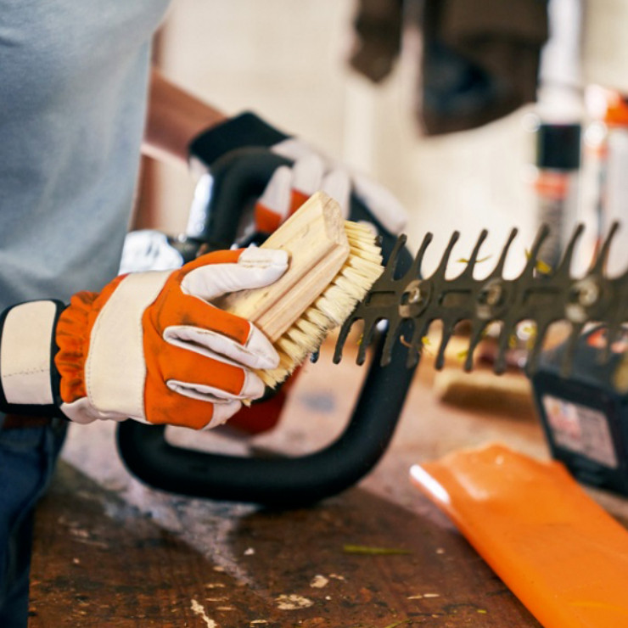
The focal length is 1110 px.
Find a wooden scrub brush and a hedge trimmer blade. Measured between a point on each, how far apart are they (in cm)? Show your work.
Wooden scrub brush: pixel (311, 282), depth ≈ 72.7 cm
Hedge trimmer blade: pixel (489, 302), depth ≈ 69.7 cm
Gap in the image plane ≈ 11.3 cm
Depth gap = 72.7 - 69.7 = 3.0 cm
Total distance = sqrt(gap in the image plane^2 + depth gap^2) = sqrt(11.3^2 + 3.0^2) = 11.7 cm
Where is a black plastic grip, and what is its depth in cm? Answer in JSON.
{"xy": [273, 472], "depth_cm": 86.6}
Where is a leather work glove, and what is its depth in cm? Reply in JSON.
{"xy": [294, 152], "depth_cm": 92.9}
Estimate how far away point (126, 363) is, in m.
0.733
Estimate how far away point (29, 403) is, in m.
0.769
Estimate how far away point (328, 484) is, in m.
0.860
